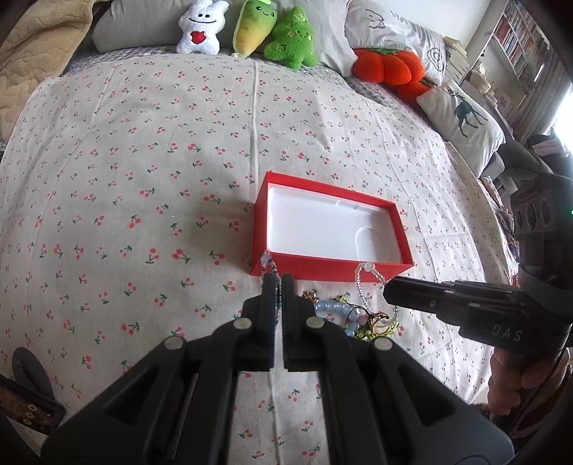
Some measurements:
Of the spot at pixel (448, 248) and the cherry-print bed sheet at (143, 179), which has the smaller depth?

the cherry-print bed sheet at (143, 179)

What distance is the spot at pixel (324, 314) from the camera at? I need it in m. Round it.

roughly 0.22 meters

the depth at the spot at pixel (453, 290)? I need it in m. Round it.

roughly 0.12 meters

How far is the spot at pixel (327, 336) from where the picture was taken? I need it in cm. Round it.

roughly 7 centimeters

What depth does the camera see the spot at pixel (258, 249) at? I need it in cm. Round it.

roughly 20 centimeters

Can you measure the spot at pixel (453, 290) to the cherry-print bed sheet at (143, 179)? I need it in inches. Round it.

roughly 13 inches

